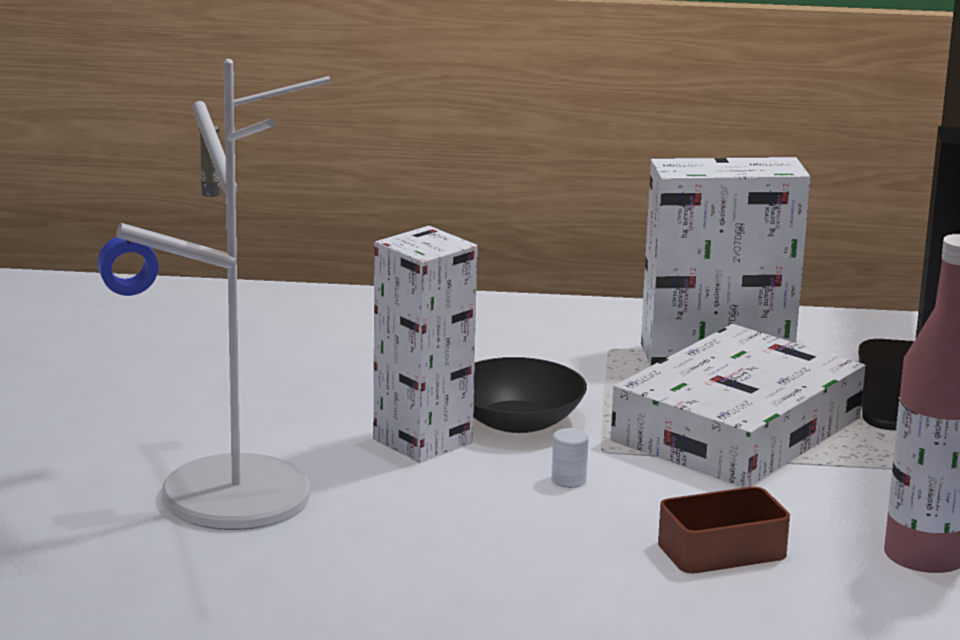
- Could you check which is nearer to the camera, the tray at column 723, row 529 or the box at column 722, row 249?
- The tray
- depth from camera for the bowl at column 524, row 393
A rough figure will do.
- 2.3 m
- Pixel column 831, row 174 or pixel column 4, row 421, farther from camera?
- Pixel column 831, row 174
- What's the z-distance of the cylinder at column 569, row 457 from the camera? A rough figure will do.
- 2.1 m
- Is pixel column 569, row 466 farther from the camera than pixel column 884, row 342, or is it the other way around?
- Pixel column 884, row 342
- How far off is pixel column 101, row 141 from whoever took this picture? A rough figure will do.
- 2.7 m
